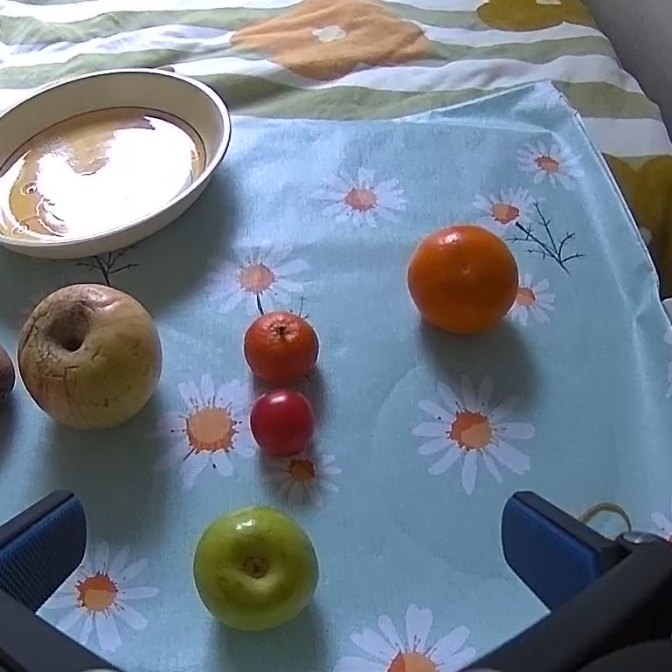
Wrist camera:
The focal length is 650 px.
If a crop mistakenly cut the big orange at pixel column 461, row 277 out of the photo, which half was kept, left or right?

Left.

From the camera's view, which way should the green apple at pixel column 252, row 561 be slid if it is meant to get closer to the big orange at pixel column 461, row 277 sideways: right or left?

Right.

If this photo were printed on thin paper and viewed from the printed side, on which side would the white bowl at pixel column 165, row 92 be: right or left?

Left.

